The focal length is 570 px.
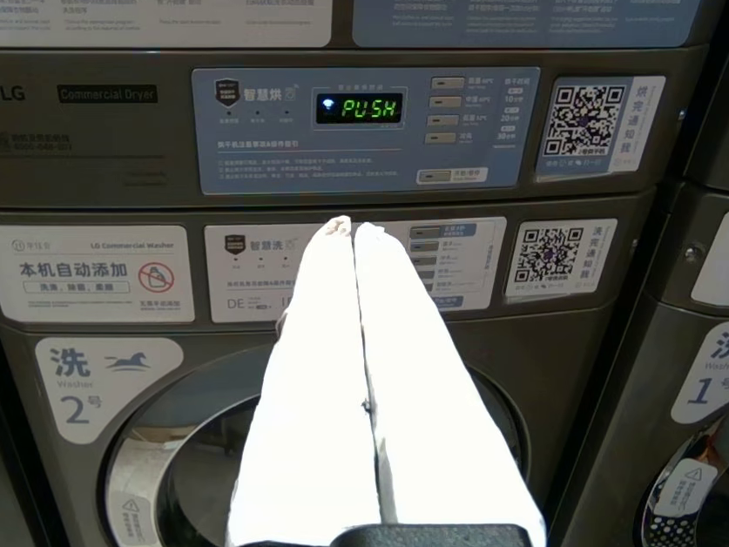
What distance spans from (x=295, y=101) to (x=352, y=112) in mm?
48

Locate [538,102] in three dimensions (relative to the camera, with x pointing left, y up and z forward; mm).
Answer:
(-144, 144, 500)

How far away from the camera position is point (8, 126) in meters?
0.426

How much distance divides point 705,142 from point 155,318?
0.555 metres

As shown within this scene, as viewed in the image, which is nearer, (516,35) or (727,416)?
(516,35)

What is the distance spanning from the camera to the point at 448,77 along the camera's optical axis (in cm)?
46.9

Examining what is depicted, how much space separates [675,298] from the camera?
650 millimetres

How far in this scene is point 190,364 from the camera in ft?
1.866

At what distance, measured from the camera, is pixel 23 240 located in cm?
47.8

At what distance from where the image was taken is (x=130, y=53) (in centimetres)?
41.2

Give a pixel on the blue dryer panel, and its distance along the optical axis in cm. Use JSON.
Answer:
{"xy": [353, 128], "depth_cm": 47.3}

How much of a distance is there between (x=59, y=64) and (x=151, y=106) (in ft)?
0.237

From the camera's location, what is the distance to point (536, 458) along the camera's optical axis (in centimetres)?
76.8

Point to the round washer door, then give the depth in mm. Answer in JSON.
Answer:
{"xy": [195, 474], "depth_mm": 672}

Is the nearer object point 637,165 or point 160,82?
point 160,82

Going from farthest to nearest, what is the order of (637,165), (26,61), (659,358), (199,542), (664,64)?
(199,542) > (659,358) > (637,165) > (664,64) > (26,61)

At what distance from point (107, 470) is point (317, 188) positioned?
42.5 cm

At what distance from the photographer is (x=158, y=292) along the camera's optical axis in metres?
0.522

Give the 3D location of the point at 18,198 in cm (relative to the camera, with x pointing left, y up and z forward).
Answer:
(29.5, 6.5, 45.7)
